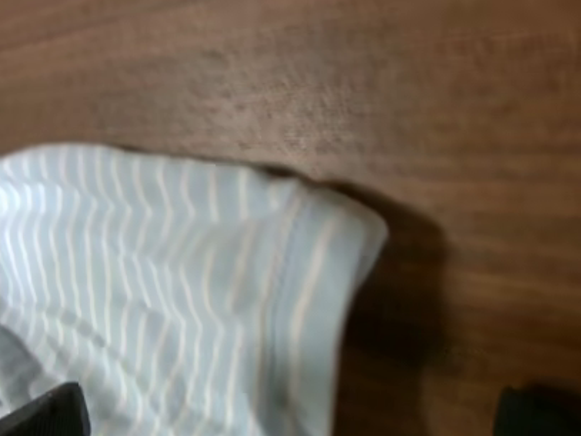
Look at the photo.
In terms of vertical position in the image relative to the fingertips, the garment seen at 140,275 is further up.
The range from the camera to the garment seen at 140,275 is 15 centimeters.
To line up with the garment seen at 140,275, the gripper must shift left.
